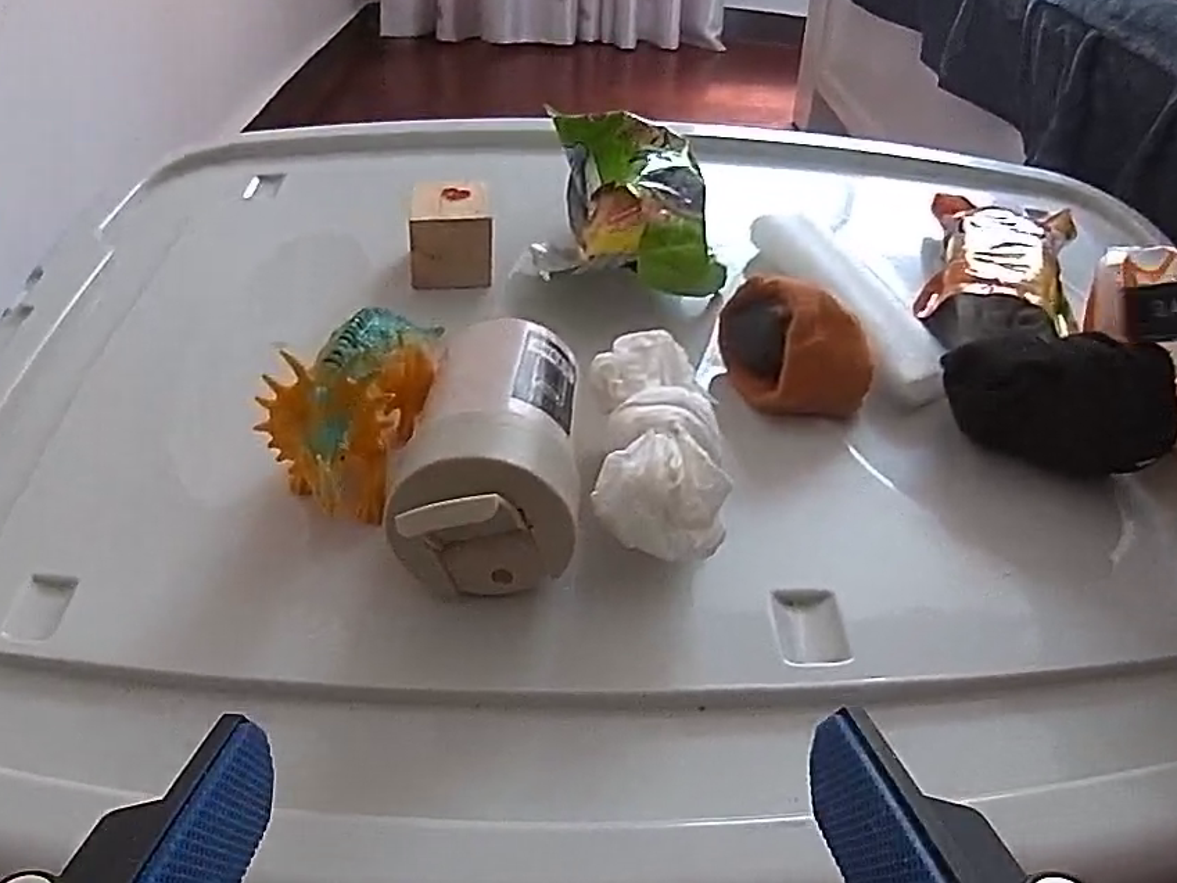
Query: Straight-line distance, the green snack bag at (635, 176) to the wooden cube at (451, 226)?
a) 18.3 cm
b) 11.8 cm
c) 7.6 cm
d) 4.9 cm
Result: c
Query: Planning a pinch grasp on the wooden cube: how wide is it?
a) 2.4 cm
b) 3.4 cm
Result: b
